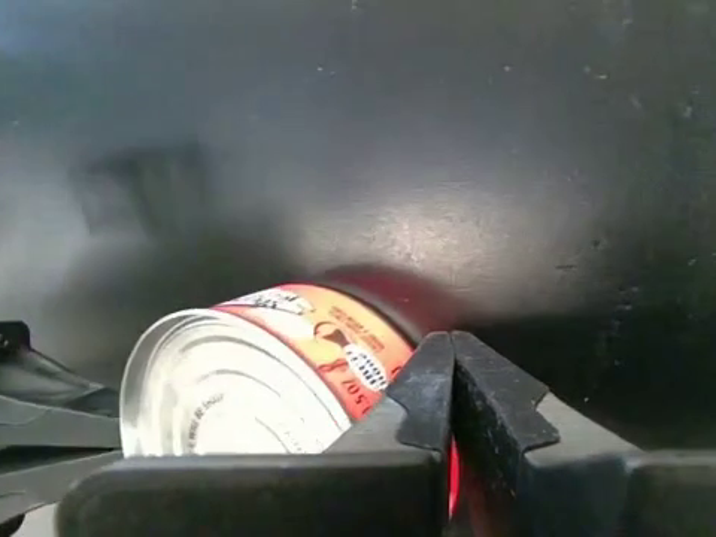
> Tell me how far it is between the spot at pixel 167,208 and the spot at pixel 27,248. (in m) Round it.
roughly 0.11 metres
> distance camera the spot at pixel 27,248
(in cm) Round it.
23 centimetres from the camera.
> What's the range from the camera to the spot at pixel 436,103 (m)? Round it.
0.10 metres or so.
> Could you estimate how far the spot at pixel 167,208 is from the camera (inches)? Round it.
Approximately 7 inches.
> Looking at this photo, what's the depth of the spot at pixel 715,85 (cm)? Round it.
Roughly 8 centimetres.
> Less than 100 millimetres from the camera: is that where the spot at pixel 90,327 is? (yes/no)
No.
